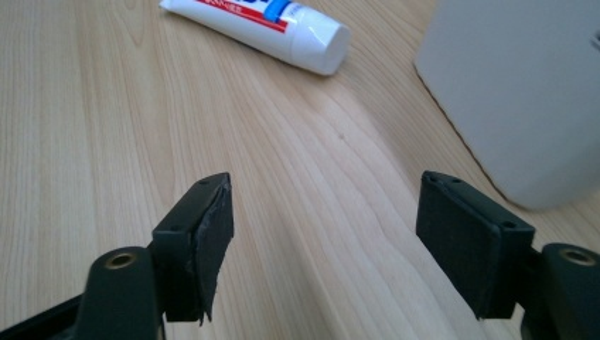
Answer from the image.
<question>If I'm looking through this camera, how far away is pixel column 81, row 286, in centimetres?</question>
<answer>15.0 centimetres.</answer>
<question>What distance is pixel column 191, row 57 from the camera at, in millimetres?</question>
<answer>233 millimetres.</answer>
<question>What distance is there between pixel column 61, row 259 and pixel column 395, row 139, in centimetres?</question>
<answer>20.3 centimetres.</answer>
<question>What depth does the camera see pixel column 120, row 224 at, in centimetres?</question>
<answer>16.6 centimetres.</answer>
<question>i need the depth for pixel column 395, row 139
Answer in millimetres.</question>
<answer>206 millimetres.</answer>
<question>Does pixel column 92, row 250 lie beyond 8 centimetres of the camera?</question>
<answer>Yes.</answer>
